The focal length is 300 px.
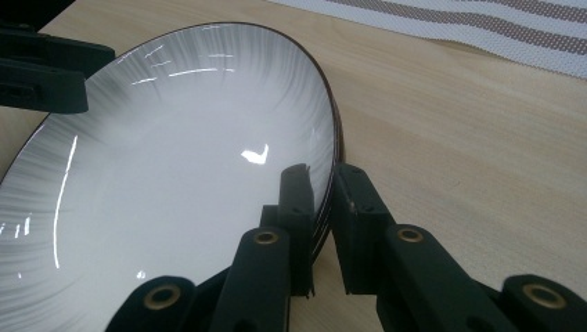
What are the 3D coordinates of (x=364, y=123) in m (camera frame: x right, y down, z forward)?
(0.042, -0.024, 0.174)

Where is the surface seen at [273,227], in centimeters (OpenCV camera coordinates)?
(-0.5, 1.5, 7.4)

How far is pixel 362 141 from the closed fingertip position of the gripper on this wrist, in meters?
0.07

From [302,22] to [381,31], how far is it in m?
0.06

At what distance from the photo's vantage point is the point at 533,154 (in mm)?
140

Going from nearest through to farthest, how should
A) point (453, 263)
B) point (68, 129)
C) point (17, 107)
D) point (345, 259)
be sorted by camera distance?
point (453, 263) → point (345, 259) → point (17, 107) → point (68, 129)

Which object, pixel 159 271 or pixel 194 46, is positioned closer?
pixel 159 271

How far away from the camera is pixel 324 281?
0.14m

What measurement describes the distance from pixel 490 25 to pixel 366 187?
16.2cm

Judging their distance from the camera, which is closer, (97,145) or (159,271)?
(159,271)

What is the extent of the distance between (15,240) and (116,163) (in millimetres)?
66

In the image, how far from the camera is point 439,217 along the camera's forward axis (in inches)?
5.46

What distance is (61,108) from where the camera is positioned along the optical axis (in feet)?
0.55

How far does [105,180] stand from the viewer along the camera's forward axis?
191mm

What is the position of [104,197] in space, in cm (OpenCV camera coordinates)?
(-11.8, 2.0, 18.7)

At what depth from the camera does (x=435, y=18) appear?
0.646 feet

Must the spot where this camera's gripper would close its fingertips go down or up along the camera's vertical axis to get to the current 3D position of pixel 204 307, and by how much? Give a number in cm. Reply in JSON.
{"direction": "down", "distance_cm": 2.1}

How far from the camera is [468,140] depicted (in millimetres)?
152

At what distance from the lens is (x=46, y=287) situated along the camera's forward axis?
0.513 feet

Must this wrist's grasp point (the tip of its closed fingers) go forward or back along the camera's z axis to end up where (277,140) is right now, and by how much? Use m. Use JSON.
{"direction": "forward", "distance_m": 0.054}

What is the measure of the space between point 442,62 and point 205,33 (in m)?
0.14

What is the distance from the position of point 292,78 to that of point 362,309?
12.0cm

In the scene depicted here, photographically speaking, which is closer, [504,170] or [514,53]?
[504,170]

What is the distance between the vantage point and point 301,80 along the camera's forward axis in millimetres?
161

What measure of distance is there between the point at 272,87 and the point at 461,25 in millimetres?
126

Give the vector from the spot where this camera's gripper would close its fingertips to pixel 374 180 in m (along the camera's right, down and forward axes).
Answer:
(0.033, 0.001, 0.044)

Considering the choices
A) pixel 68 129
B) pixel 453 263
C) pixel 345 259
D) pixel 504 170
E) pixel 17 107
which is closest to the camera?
pixel 453 263
